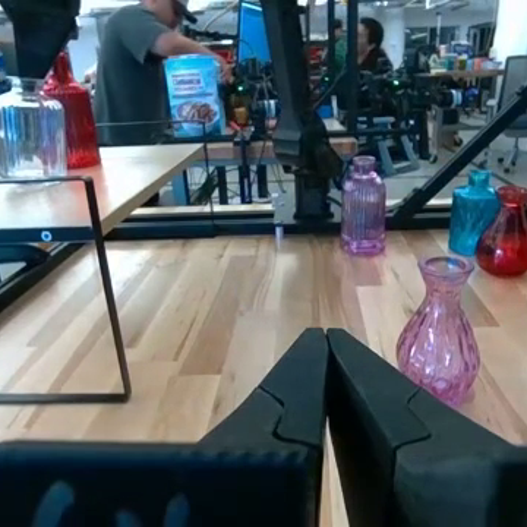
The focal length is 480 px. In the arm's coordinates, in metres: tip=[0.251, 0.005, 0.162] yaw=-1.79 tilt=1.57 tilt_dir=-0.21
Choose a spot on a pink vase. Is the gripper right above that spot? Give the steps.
Pink vase: pixel (438, 350)
Where the gripper would land: below the picture
Gap right in the picture ≈ 0.090 m
Gap up in the picture ≈ 0.202 m
Picture right, in the arm's axes = (cos(yaw), sin(yaw)) = (cos(-1.79), sin(-1.79)) = (-0.217, -0.976)
Picture up, in the arm's axes = (-sin(yaw), cos(yaw)) = (0.976, -0.217)
Move = gap right × picture right + gap up × picture up = 0.090 × (-0.217, -0.976) + 0.202 × (0.976, -0.217) = (0.178, -0.132) m
Goal = tip + move = (0.251, 0.005) + (0.178, -0.132) = (0.429, -0.127) m
Length of the move = √(0.178² + (-0.132)²) = 0.222 m
Lined up (within 0.02 m)? 0.222 ≥ 0.02, so no
